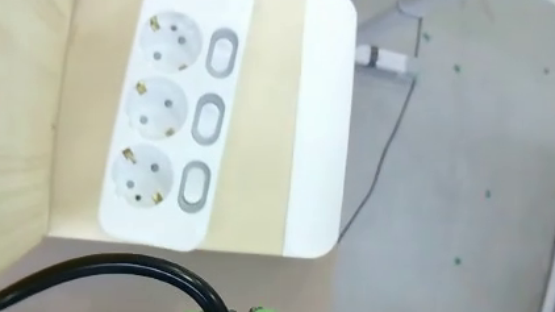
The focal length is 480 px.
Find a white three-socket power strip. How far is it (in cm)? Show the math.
Position in the image: (179, 123)
Endpoints: (121, 94), (230, 116)
Span in pixels = √((230 − 121)² + (116 − 94)²) = 111 px
True span ≈ 6.9 cm
Distance from the camera = focal length × true span / span in pixels = 480 × 6.9 / 111 = 29.8 cm
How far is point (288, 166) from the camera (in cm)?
33.7
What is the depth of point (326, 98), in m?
0.34
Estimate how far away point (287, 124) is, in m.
0.34
